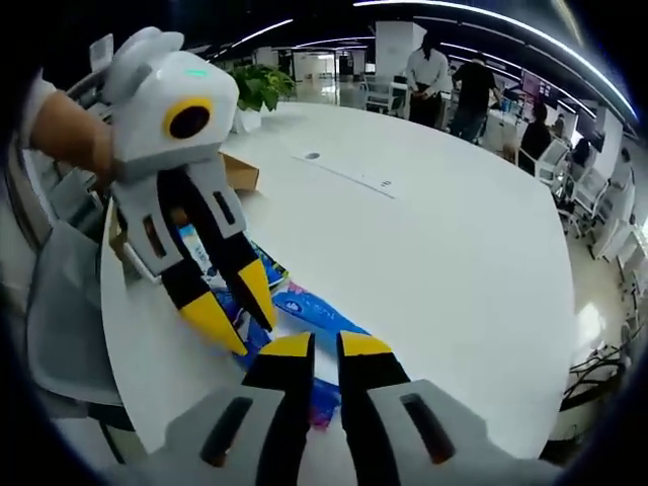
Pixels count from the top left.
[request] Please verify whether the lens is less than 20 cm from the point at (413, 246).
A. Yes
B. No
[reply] B.
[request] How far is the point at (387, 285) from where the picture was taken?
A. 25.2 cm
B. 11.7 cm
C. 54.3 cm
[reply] A.
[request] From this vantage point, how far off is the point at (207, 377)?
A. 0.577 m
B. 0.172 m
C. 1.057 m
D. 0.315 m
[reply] B.
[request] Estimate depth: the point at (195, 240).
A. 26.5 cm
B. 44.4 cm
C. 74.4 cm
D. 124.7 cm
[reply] A.
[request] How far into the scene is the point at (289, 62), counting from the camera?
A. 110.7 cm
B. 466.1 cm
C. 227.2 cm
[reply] B.
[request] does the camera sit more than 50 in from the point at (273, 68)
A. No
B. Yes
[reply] A.
